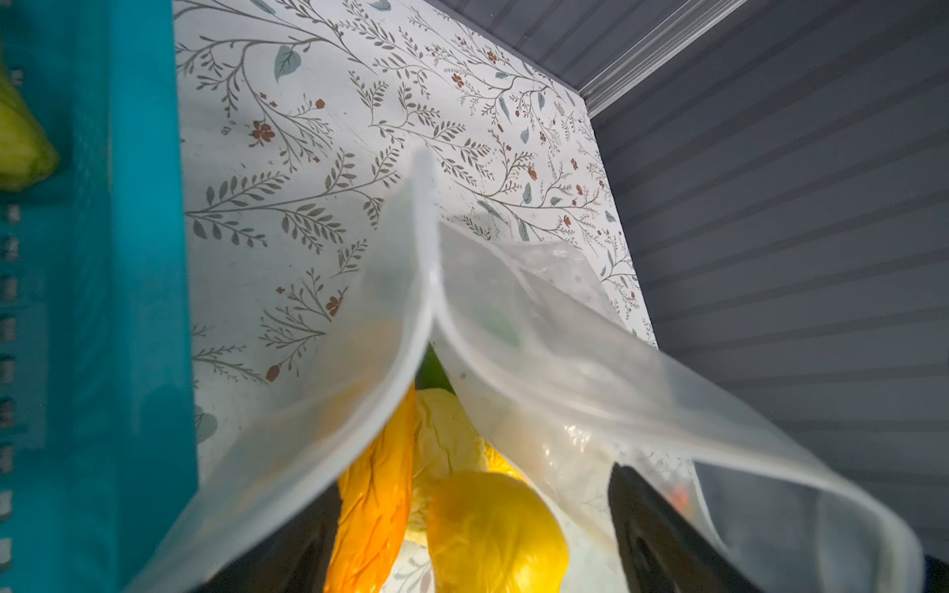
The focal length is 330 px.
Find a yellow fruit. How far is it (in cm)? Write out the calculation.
Location: (496, 536)
Endpoints: (427, 532), (561, 532)
Size in pixels = 561 - 427 = 134 px
Actual size ~ 5.3 cm
Distance from the camera = focal length * actual size / size in pixels = 330 * 5.3 / 134 = 13.1 cm
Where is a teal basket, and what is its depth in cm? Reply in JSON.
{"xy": [94, 35], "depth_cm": 8.9}
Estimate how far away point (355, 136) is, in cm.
25.6
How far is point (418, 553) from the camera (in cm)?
20.9
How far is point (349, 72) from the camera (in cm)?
26.8
